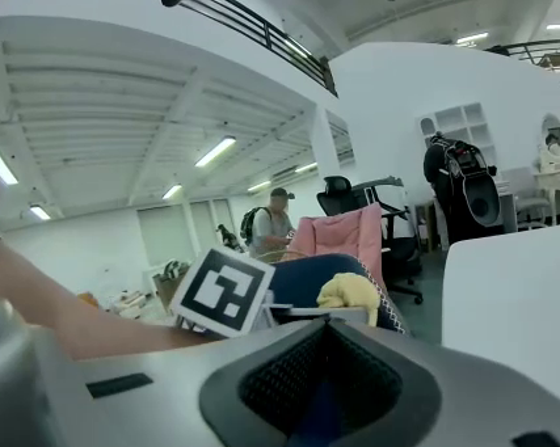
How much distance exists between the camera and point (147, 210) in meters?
5.159

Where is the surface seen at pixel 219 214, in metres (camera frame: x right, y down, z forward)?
(-1.723, -0.255, 5.735)

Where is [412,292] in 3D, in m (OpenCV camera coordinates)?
(0.994, 0.555, 1.252)

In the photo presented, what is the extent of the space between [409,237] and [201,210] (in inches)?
213.91

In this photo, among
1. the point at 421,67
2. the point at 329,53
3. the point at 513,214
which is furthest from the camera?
the point at 329,53

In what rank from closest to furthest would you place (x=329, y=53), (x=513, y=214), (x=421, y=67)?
(x=513, y=214) < (x=421, y=67) < (x=329, y=53)

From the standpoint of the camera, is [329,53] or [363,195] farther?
[329,53]

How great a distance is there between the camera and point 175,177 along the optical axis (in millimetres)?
4568

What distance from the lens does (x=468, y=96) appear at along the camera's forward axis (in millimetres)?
1638

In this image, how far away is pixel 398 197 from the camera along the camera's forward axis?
1768 mm

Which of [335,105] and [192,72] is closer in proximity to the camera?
[192,72]

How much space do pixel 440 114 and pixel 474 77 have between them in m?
0.840

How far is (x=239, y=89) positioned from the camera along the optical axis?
223.3 centimetres

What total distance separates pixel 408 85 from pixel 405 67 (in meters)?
0.359

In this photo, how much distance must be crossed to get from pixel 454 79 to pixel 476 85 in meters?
0.345

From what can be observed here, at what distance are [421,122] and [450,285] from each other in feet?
9.846

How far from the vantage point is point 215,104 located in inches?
95.69

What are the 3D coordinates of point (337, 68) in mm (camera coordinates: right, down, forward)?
(934, -2921, 3020)

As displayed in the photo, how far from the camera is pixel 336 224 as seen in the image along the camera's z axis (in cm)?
129.5

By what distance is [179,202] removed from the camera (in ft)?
18.017

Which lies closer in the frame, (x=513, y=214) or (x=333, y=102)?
(x=513, y=214)

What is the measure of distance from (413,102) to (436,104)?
1.113ft

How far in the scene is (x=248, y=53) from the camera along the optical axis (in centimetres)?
162.9
